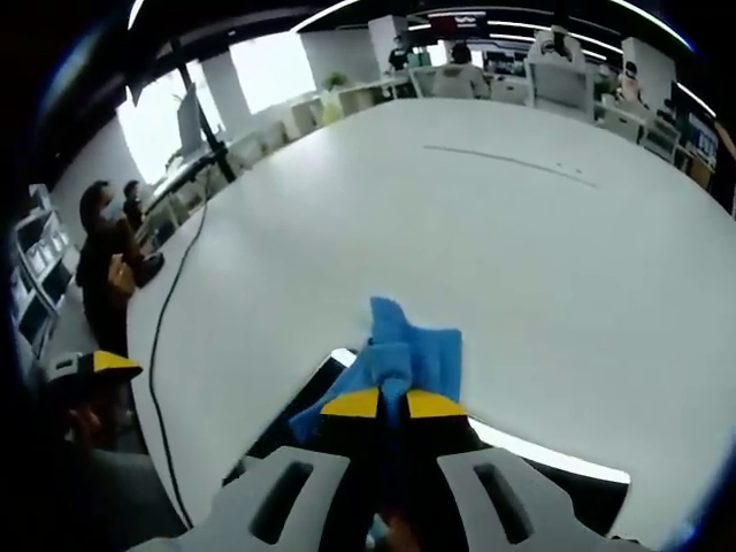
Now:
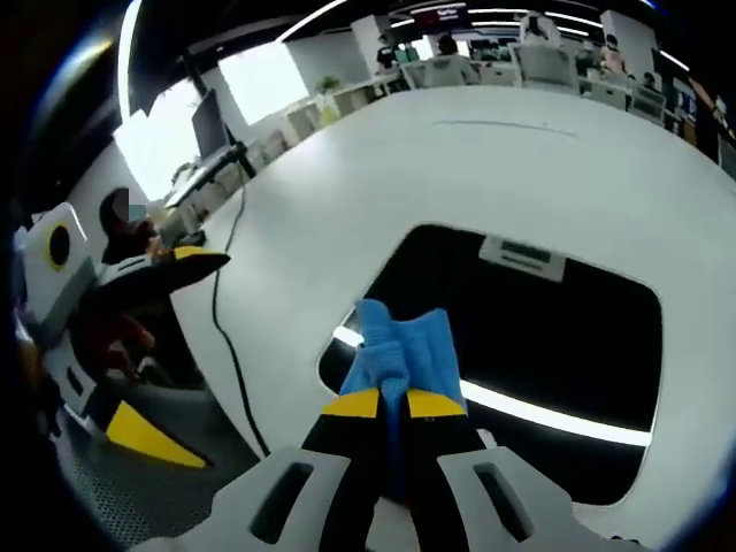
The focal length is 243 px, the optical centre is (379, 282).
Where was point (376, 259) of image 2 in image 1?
[291, 381]
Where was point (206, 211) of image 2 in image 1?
[198, 197]
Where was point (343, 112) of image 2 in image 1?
[346, 111]
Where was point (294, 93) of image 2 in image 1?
[301, 86]
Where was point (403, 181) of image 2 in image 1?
[355, 246]
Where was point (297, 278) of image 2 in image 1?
[216, 372]
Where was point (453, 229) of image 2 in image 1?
hidden
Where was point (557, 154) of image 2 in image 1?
[573, 220]
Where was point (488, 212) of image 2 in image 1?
hidden
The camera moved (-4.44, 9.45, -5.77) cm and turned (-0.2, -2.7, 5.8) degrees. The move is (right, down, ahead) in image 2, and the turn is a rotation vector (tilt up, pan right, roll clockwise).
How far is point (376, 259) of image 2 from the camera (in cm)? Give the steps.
Match in image 1: (291, 381)
Lens distortion: too large to triangulate
Depth by eye: about 21.1 cm
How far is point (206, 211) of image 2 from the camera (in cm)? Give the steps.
Match in image 1: (198, 197)
Lens distortion: too large to triangulate
Depth by eye: about 319.6 cm
